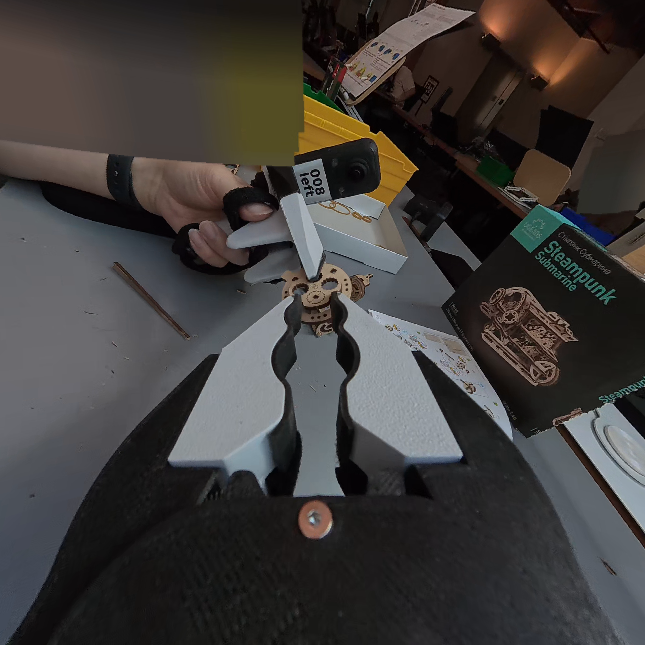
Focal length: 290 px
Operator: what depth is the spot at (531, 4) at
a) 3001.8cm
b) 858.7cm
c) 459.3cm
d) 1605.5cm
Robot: c
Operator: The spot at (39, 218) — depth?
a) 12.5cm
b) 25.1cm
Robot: b
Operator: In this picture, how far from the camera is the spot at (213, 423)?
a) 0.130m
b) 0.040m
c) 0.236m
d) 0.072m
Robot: d
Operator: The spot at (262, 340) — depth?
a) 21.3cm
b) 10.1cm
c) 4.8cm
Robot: b
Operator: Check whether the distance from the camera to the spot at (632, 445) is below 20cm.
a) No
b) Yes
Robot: a
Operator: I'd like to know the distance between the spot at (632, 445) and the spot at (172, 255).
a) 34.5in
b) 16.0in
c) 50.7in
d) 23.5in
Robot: d
